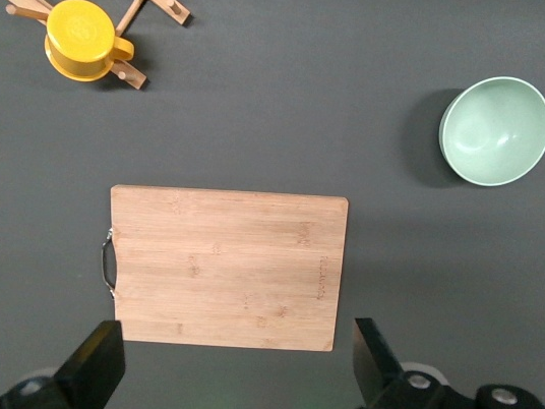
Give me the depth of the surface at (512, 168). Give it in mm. about 513 mm
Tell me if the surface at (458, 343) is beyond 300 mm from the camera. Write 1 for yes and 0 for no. 1
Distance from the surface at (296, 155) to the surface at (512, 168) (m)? about 0.282 m
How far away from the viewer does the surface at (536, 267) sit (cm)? about 59.1 cm
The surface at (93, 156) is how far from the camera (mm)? about 541 mm
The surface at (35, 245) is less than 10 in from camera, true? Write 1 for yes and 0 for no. 0
